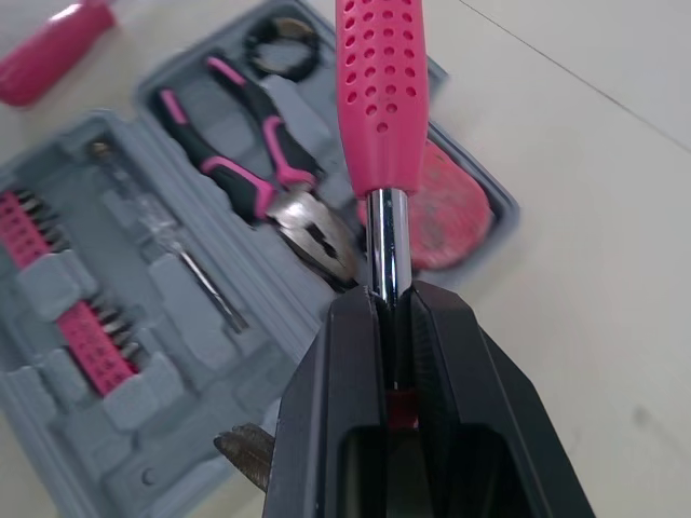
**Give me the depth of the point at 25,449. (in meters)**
0.188 meters

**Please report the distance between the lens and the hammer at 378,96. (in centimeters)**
10.3 centimeters

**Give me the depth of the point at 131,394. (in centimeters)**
19.3 centimeters

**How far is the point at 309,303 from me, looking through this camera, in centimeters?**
20.5 centimeters

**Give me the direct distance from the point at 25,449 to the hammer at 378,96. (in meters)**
0.209 meters

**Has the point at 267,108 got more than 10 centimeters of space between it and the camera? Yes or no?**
Yes

